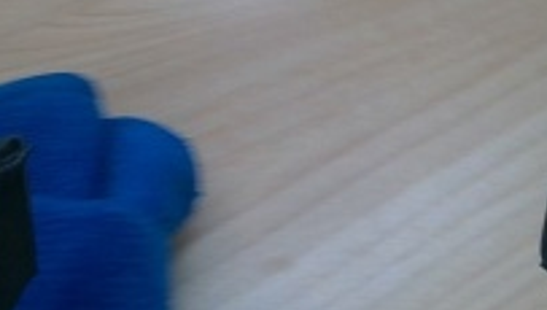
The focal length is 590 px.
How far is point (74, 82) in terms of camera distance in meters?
0.183

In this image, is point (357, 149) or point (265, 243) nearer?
point (265, 243)

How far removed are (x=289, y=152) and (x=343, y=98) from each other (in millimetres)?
31

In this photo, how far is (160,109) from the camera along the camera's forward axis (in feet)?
0.657

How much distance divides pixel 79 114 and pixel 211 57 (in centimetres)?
5.7

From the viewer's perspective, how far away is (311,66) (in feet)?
0.711

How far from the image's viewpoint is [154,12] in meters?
0.223

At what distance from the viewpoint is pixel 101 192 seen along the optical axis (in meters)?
0.168

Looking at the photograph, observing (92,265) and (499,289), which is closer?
(92,265)

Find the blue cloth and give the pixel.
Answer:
[87, 208]

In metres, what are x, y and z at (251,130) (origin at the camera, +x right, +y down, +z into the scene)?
(-0.008, -0.008, 0.200)

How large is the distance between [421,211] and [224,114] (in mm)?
72

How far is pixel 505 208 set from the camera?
19.3 centimetres

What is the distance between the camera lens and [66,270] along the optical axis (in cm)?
14.3

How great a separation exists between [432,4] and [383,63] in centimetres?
4.0

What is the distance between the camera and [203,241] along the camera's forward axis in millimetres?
177

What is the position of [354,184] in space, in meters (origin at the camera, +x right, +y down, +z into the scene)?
(0.025, 0.009, 0.192)

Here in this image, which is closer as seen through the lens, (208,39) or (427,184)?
(427,184)
